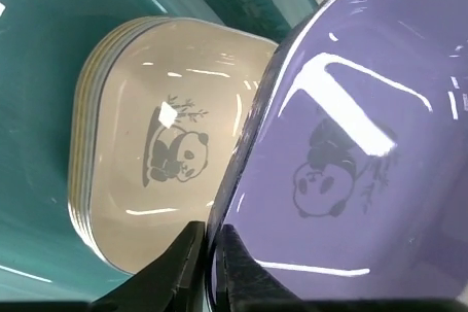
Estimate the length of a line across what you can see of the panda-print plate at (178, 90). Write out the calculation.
Physical size ≈ 13.0 cm
Edge pixels: (107, 260), (203, 21)
Size in pixels = √((203 − 107)² + (260 − 21)²) = 258 px
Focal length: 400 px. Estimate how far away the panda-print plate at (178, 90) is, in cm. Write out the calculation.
Depth = focal length × physical size ÷ size in pixels = 400 × 13.0 ÷ 258 = 20.2 cm
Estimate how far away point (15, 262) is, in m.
0.241
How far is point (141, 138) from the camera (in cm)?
22.7
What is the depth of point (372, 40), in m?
0.155
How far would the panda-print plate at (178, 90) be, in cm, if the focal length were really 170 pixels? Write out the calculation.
Depth = focal length × physical size ÷ size in pixels = 170 × 13.0 ÷ 258 = 8.6 cm
